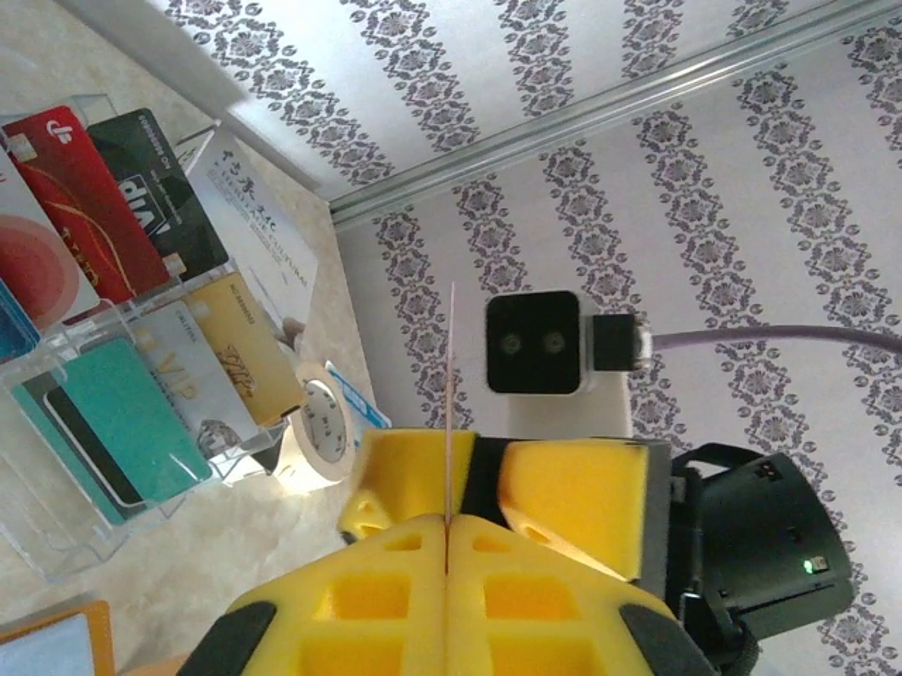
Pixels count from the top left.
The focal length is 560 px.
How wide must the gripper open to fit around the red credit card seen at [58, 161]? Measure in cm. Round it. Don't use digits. Three centimetres.
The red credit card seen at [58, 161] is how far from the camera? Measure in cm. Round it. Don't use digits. Twenty-five centimetres.
